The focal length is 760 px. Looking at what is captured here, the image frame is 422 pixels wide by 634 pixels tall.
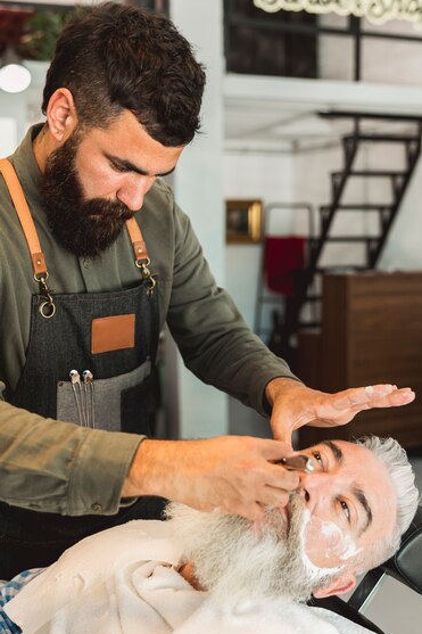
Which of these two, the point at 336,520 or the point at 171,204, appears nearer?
the point at 336,520

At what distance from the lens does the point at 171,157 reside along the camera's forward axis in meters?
1.58

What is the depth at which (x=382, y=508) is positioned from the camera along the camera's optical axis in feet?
5.69

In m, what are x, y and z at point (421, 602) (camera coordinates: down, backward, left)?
(1.36, -3.65, -1.00)

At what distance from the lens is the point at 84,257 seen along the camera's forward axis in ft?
5.89

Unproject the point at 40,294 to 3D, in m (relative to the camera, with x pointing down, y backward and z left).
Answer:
(-0.05, -1.72, 0.39)

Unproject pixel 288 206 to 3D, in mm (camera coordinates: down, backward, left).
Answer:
(-1363, -9469, -955)

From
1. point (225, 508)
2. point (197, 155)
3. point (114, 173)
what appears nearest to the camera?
point (225, 508)

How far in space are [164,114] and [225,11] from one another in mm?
4002

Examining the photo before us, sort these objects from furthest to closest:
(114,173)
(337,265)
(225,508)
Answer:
(337,265) → (114,173) → (225,508)

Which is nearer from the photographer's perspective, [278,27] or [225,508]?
[225,508]

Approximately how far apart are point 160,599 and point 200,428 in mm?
3243

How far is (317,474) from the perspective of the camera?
5.59 ft

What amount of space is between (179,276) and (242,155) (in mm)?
7485

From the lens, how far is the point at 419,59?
22.1 feet

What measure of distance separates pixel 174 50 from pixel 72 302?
606mm

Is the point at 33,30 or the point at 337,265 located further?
the point at 337,265

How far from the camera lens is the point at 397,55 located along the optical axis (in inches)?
276

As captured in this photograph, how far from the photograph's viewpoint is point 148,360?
2.04 m

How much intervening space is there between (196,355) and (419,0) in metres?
4.63

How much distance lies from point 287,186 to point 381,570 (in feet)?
26.7

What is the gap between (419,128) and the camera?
22.7 feet

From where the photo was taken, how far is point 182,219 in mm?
2042
